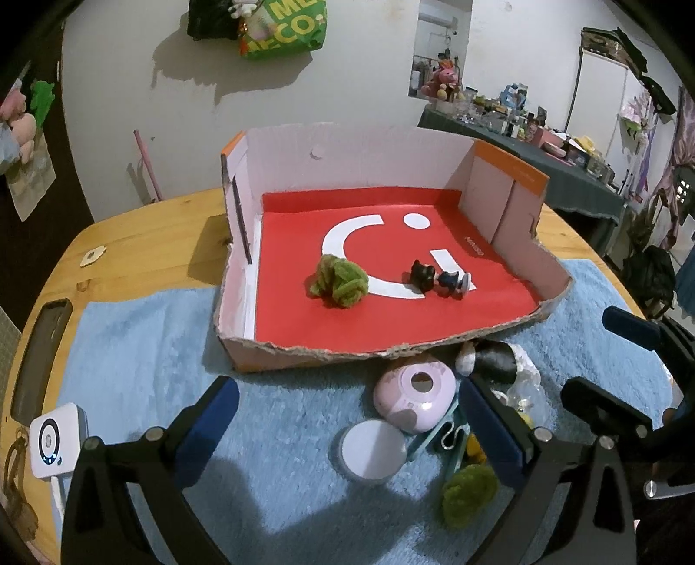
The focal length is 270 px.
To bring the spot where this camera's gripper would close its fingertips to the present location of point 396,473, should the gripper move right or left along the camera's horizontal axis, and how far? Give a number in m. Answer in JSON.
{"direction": "right", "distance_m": 0.029}

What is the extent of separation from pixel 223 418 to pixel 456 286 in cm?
19.6

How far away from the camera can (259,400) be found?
15.5 cm

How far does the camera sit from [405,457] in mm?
128

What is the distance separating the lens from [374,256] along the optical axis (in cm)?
25.3

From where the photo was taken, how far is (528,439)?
60 millimetres

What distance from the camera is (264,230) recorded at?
0.274 meters

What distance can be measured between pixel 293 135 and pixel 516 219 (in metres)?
0.254

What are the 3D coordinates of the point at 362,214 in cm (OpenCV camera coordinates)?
(1.7, -10.1, 30.3)

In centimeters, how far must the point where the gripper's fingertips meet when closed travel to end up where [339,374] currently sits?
4.4

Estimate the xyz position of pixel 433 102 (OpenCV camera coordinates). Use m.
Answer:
(0.431, -0.997, 1.011)

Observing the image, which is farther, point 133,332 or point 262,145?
point 262,145

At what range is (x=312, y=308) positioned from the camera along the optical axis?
20.1cm

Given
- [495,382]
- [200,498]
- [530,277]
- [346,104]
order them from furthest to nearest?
[346,104], [530,277], [495,382], [200,498]

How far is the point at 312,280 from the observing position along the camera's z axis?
0.733 feet

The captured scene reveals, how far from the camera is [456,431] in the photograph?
0.138 meters

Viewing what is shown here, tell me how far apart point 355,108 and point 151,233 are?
1116 millimetres

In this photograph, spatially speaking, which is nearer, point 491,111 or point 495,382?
point 495,382

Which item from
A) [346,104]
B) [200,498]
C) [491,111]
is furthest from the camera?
[346,104]

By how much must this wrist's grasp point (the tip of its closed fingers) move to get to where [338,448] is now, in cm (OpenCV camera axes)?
(-0.5, 5.2, 0.8)

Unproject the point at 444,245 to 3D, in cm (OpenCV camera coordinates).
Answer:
(10.6, -6.0, 27.4)

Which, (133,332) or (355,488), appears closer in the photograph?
(355,488)

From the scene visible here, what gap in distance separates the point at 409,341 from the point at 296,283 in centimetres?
10.4

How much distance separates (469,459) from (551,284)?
7.02 inches

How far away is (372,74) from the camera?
87.8 centimetres

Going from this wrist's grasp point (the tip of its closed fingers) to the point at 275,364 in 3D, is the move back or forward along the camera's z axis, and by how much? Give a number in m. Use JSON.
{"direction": "forward", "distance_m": 0.021}

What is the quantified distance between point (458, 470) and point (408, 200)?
300mm
